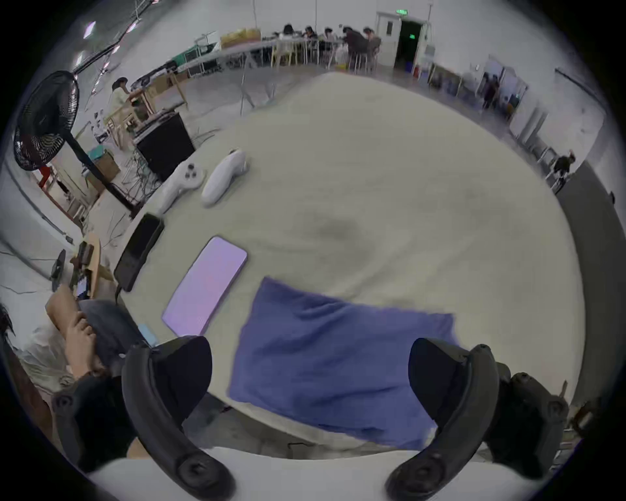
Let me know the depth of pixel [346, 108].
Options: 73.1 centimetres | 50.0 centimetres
50.0 centimetres

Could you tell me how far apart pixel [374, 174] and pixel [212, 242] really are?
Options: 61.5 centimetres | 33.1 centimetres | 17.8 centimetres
33.1 centimetres

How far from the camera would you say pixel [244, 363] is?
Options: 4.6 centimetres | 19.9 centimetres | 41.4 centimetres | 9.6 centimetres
19.9 centimetres

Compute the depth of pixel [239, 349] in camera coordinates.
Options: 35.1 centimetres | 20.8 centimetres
20.8 centimetres

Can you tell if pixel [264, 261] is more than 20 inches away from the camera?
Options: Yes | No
No

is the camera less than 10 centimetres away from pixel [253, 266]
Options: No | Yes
No

